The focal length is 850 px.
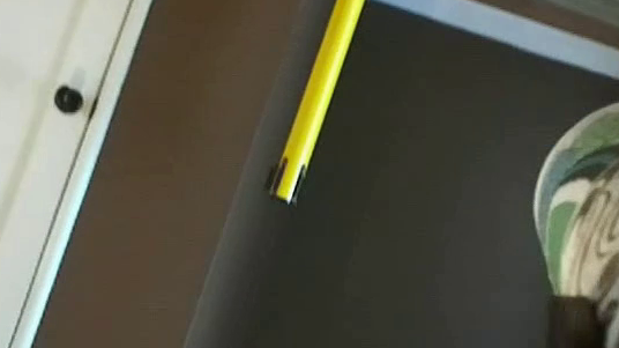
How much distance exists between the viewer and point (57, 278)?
97.62 inches

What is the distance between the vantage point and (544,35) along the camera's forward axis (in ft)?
11.035

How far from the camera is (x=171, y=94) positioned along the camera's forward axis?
8.330 ft

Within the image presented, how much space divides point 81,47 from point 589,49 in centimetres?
190.9

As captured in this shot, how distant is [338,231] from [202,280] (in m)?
0.828

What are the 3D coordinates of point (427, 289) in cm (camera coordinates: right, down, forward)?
(44.1, 43.0, 311.6)

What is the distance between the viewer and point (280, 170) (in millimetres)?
2293

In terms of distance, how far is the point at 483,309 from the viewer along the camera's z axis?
122.03 inches

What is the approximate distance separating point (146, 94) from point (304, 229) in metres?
0.869

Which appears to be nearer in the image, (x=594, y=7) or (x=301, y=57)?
(x=301, y=57)

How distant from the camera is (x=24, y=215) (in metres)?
2.522

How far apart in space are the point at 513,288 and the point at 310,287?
76.4 cm

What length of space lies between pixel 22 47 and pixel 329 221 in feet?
3.822

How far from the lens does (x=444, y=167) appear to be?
3.196 meters

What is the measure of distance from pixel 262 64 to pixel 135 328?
2.735 feet

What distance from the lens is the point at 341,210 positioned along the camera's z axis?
3.172 meters

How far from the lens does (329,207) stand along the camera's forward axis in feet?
10.417

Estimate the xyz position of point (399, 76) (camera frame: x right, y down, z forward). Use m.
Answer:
(0.345, -0.367, 3.260)

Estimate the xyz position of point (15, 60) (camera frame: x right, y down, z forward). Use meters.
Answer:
(-0.819, -0.311, 2.604)

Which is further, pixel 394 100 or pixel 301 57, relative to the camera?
pixel 394 100

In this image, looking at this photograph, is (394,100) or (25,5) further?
(394,100)
